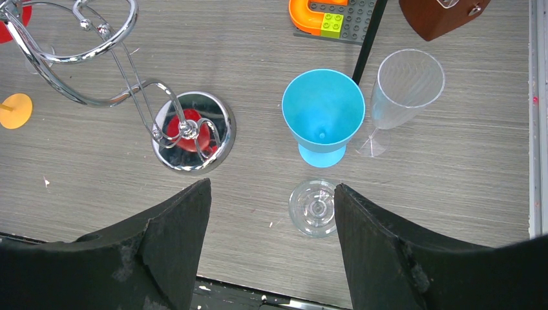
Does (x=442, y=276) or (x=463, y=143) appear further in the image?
(x=463, y=143)

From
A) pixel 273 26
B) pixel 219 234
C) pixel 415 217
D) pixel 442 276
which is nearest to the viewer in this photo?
pixel 442 276

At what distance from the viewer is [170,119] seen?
474 mm

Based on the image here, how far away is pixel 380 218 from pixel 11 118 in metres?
0.725

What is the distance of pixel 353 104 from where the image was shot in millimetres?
306

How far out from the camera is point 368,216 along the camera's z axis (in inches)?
3.78

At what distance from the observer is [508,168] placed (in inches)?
15.64

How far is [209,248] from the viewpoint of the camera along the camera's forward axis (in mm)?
440

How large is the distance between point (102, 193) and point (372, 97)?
47.0 cm

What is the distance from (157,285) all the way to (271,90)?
0.423 meters

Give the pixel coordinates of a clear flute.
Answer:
(403, 90)

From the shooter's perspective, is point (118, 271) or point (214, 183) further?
point (214, 183)

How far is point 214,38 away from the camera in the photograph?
0.517 meters

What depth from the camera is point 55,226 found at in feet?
1.603

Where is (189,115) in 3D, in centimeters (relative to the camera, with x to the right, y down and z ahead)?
(-14.4, -6.8, 46.8)

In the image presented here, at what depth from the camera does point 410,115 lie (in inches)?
9.79

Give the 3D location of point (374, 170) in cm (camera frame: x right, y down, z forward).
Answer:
(15.1, 2.3, 42.6)

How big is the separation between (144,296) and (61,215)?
544mm
